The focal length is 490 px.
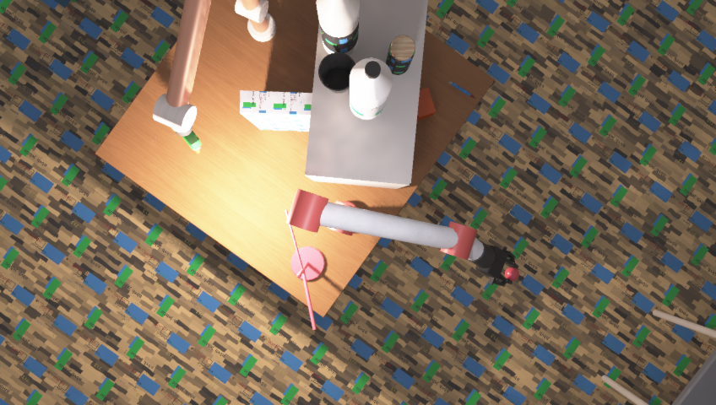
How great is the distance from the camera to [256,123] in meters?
1.449

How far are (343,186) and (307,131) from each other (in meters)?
0.212

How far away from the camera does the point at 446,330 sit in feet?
7.291

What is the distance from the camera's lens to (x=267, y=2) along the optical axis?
1.394 meters

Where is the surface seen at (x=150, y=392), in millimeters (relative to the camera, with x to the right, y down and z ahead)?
(-934, 858, 2203)

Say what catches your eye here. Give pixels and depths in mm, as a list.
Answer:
- jar (400, 54): 1094 mm
- bottle (369, 88): 958 mm
- box (277, 110): 1278 mm
- block (425, 105): 1513 mm

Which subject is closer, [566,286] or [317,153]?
[317,153]

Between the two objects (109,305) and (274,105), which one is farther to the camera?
(109,305)

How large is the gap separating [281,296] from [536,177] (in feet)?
4.198

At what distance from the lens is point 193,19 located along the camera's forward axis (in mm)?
1035

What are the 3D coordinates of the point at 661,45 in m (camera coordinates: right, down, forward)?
(1.390, -0.717, 2.238)

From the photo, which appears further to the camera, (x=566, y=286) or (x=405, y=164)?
(x=566, y=286)

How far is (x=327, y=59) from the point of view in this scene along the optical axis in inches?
45.27

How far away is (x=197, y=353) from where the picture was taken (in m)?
2.206

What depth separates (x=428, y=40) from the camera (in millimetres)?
1581

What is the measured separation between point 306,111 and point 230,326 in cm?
130.4

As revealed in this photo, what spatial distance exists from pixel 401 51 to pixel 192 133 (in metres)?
0.570

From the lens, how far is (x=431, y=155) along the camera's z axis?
62.24 inches
